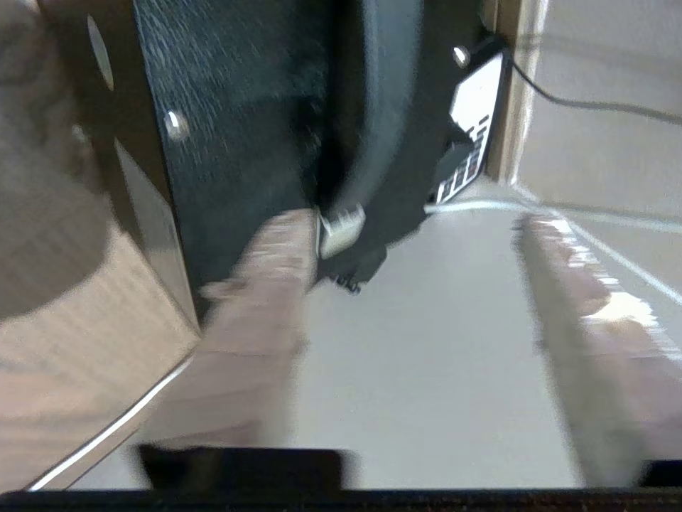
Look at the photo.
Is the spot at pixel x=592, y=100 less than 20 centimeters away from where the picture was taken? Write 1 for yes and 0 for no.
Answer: 0
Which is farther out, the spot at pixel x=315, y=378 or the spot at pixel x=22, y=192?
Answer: spot at pixel x=315, y=378
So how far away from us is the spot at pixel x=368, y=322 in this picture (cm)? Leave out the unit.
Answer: 57.6
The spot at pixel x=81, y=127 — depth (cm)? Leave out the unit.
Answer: 30.5
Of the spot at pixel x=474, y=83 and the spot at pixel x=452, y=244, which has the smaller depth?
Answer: spot at pixel x=474, y=83
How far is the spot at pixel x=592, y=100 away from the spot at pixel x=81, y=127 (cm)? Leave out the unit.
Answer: 40.5
